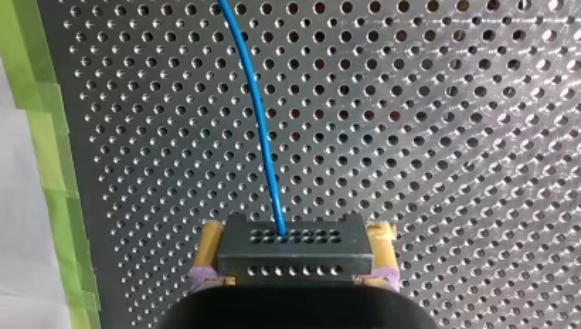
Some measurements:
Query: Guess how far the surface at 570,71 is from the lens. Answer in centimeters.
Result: About 30.4 cm.
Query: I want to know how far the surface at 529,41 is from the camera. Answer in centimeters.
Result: About 30.2 cm.
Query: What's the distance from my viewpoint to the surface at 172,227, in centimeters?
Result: About 42.0 cm.
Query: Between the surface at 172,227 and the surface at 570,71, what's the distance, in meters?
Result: About 0.359 m.
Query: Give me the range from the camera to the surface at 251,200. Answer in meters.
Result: About 0.393 m.
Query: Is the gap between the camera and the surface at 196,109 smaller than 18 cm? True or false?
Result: False.
